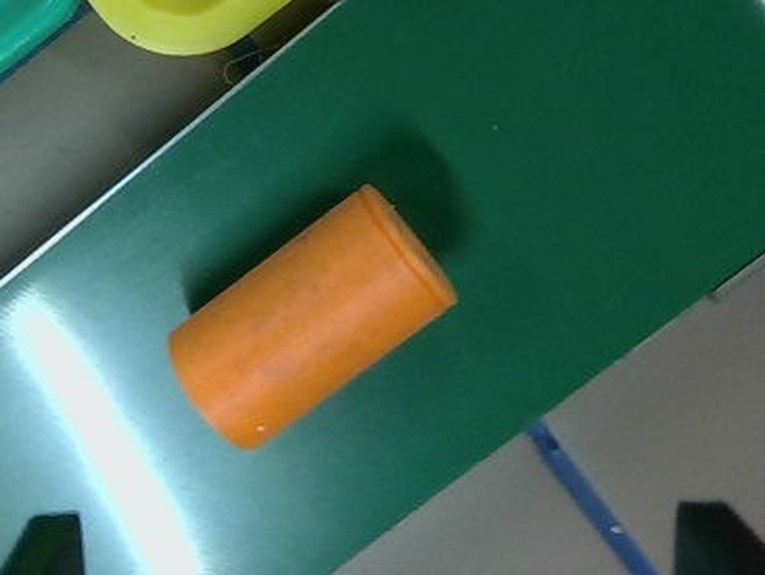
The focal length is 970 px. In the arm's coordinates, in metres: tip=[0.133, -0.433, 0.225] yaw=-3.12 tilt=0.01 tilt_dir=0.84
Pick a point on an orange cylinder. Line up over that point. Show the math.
Orange cylinder: at (354, 285)
Going straight down, the gripper lands at: (344, 319)
Offset right in the picture ≈ 0.002 m
Offset up in the picture ≈ 0.011 m
Picture right, in the arm's axes = (cos(yaw), sin(yaw)) = (cos(-3.12), sin(-3.12)) = (-1.000, -0.022)
Picture up, in the arm's axes = (-sin(yaw), cos(yaw)) = (0.022, -1.000)
Move = offset right · picture right + offset up · picture up = 0.002 · (-1.000, -0.022) + 0.011 · (0.022, -1.000) = (-0.002, -0.011) m
New position = tip + move = (0.133, -0.433) + (-0.002, -0.011) = (0.131, -0.444) m
Distance to move = √((-0.002)² + (-0.011)²) = 0.011 m
Lined up to begin with (within 0.02 m)? 0.011 < 0.02, so yes
